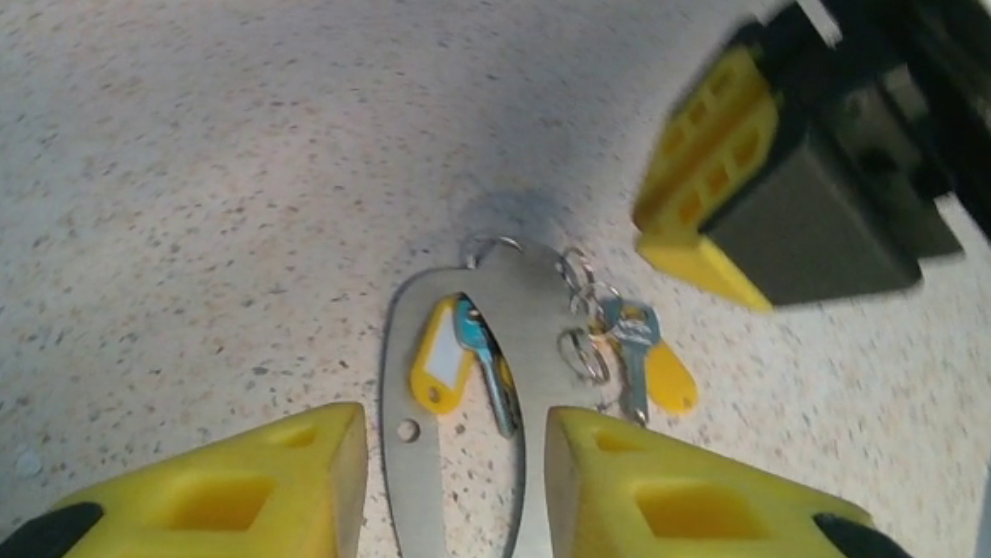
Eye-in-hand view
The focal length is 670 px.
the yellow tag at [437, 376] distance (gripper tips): 14.9 centimeters
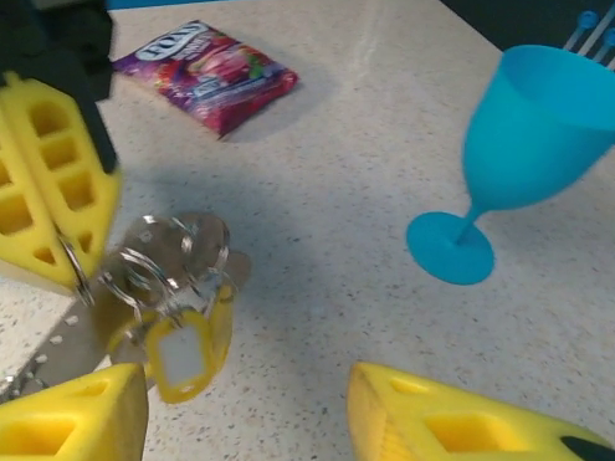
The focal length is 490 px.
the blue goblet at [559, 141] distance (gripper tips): 26.1 centimeters
